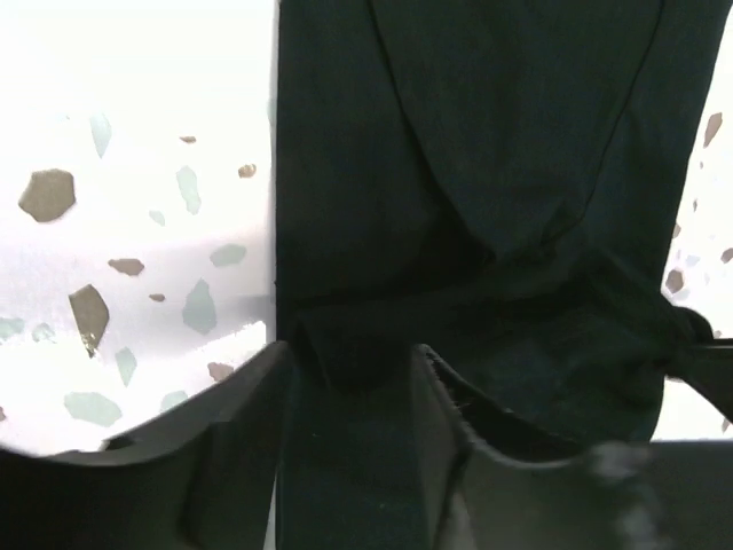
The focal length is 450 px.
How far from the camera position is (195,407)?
91 millimetres

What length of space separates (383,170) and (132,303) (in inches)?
4.43

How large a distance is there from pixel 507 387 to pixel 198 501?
7.42 inches

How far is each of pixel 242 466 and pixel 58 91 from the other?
136 millimetres

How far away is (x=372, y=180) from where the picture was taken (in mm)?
190

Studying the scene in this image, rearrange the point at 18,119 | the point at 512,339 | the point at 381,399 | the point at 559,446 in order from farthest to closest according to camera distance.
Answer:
the point at 512,339 > the point at 381,399 > the point at 18,119 > the point at 559,446

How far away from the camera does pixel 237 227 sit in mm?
177

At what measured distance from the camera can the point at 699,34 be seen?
22.6cm

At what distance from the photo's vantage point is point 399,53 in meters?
0.18

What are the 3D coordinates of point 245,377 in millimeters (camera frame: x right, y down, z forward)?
(-32, 24, 110)

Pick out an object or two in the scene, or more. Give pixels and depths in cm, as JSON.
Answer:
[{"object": "black cloth", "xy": [515, 172], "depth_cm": 20.6}]

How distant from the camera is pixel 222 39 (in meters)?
0.16

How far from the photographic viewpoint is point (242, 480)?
93 mm

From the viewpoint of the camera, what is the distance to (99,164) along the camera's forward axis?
0.503 ft

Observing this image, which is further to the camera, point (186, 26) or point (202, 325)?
point (202, 325)

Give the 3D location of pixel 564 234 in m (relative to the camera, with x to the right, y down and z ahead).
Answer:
(0.096, -0.022, 0.224)

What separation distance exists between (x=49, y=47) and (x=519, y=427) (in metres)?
0.17

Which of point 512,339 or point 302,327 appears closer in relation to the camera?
point 302,327
